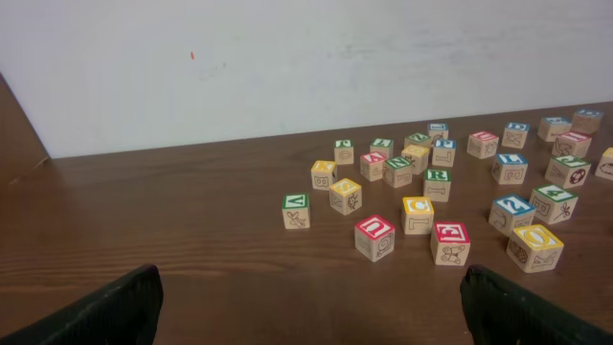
(1) Pushed sideways the long way to the frame's border, which border does the pale block seen at (450,241) hit, left or right?
Solution: left
(2) Is the strip of image to the left of the pale block seen at (450,241) narrower than the strip to its right?
Solution: no
